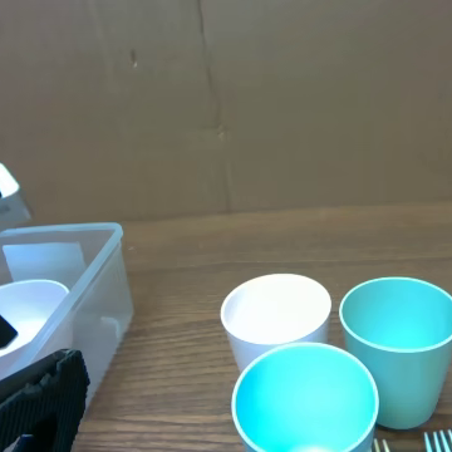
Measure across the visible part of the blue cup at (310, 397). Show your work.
Real size ≈ 7.5 cm
Edges: (232, 397), (377, 397)
Size in the image = 377 − 232 = 145 px
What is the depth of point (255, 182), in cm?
61.7
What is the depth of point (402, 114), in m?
0.563
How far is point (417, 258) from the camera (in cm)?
47.4
